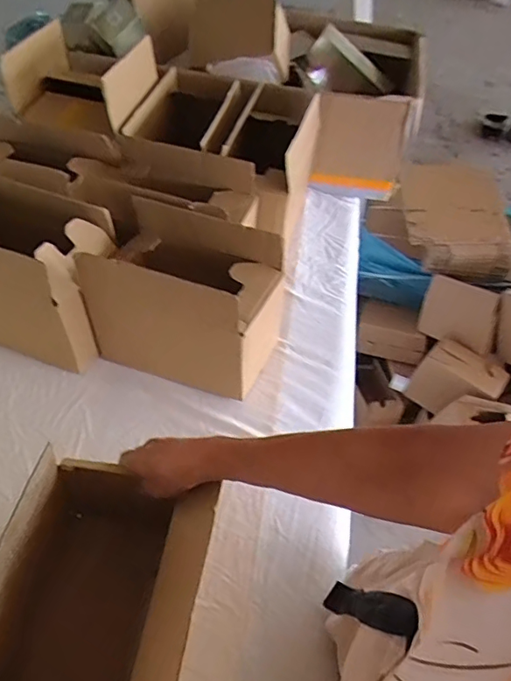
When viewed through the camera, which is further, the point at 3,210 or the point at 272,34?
the point at 272,34

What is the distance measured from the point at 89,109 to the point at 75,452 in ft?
1.88

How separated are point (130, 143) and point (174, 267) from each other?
0.26 m

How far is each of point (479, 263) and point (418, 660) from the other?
125.0cm

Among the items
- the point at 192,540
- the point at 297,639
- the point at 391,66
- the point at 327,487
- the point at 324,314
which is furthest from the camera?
the point at 391,66

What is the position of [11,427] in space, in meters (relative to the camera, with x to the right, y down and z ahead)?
(-0.344, 0.123, 0.722)

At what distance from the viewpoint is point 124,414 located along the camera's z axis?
2.459 ft

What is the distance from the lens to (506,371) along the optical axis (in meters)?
1.30

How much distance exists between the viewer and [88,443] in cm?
72.4

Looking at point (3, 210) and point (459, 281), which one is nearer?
point (3, 210)

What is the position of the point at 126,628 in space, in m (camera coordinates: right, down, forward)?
(-0.140, 0.312, 0.555)

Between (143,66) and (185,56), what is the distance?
356 mm

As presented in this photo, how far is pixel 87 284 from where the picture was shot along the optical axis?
0.68m

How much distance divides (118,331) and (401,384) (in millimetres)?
894

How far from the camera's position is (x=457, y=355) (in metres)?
1.30

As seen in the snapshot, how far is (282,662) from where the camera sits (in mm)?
578

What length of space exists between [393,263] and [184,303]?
937 mm

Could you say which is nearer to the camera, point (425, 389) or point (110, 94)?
point (110, 94)

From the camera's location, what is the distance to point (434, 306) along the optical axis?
1357 mm

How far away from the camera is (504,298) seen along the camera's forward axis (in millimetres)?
1252

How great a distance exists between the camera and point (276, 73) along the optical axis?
1.03 meters

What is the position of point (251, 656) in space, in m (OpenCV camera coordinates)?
(-0.004, 0.357, 0.579)

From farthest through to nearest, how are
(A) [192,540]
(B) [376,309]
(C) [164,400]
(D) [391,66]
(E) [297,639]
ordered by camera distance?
(B) [376,309] → (D) [391,66] → (C) [164,400] → (E) [297,639] → (A) [192,540]
